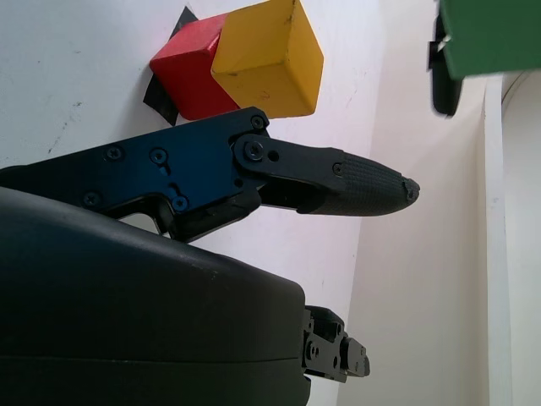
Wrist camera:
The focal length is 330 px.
Query: Estimate how far from the lens the yellow block near (x=268, y=61) is. Answer in centimetres.
Result: approx. 17.2 centimeters
Query: Does point (x=249, y=132) fall at a range of less than 4.9 centimeters from the camera?
Result: nope
Query: From the camera's point of view, is point (x=75, y=21) or point (x=215, y=202) farther away?
Result: point (x=75, y=21)
Query: I need to know which of point (x=289, y=29) and point (x=319, y=56) is farther from the camera.
Result: point (x=319, y=56)
Query: What's the range from the camera to point (x=437, y=208), in centimetres?
Result: approx. 72.1 centimeters
Query: Measure the straight-line distance from point (x=319, y=56) to the yellow block near (x=268, y=61). Answer in centimetres.
Result: approx. 5.4 centimeters
Query: Find the depth of point (x=506, y=113). Answer in centimetres.
Result: approx. 77.6 centimeters
